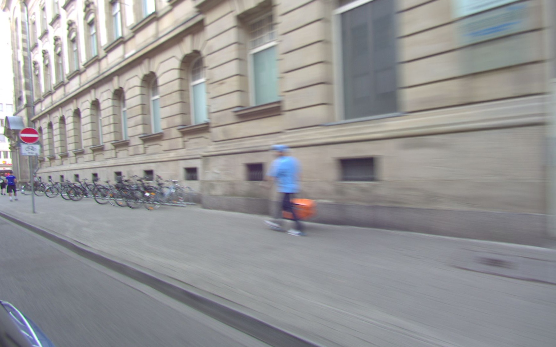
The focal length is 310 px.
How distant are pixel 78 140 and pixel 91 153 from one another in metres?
3.41

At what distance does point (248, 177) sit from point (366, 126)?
3.79m

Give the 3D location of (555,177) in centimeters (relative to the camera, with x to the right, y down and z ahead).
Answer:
(386, 6, 433)

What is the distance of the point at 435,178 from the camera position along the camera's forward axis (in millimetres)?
5250

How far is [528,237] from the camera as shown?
446 cm

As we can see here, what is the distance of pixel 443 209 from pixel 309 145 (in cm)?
295

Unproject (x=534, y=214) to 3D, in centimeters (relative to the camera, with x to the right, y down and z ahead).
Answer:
(363, 56, 440)

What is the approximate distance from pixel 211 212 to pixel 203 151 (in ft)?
9.04

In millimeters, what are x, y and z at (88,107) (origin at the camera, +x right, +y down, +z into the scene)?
(-11766, -3963, 18890)

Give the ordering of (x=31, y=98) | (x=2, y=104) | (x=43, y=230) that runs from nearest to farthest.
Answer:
(x=43, y=230) → (x=31, y=98) → (x=2, y=104)

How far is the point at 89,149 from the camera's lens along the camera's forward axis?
62.4ft

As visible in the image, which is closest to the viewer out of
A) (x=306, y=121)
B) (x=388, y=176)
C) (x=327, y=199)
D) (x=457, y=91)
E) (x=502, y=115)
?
(x=502, y=115)

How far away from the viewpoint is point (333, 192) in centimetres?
653

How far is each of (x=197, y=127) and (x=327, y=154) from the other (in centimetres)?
637

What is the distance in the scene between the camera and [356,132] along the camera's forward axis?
245 inches

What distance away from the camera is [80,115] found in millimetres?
19819

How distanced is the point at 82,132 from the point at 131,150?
7202mm

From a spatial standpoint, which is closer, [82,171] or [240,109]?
[240,109]

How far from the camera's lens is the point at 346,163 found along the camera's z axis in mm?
6482

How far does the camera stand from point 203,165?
32.5 feet

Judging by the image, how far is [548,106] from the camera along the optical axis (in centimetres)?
442

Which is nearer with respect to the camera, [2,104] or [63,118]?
[63,118]

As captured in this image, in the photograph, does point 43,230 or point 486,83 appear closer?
point 486,83
